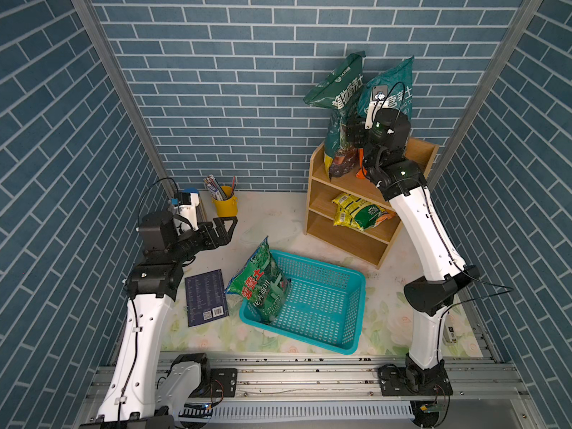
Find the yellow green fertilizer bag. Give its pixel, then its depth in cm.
(351, 211), 88.6 cm
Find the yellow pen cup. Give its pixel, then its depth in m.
(225, 208), 1.110 m
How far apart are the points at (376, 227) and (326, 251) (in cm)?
24.4
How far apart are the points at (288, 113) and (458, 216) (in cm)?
76.7
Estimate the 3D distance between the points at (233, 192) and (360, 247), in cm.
55.7
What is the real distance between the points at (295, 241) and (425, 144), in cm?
57.1
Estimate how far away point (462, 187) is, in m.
1.006
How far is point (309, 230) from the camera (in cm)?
108.2
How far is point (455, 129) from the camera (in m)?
1.003
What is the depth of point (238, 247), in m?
1.060
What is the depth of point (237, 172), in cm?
117.8
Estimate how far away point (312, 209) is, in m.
0.963
